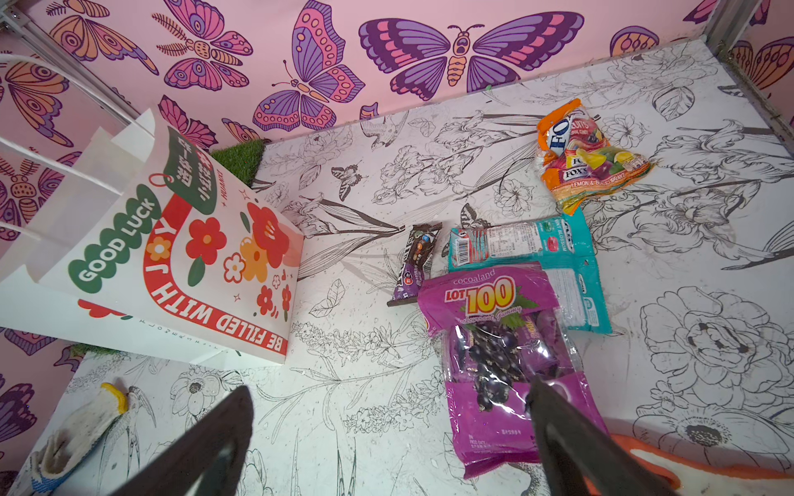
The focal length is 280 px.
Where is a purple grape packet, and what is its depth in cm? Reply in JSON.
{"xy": [492, 308], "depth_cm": 26.4}
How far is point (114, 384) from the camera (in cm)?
49.2
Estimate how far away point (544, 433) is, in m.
0.088
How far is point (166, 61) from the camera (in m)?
0.595
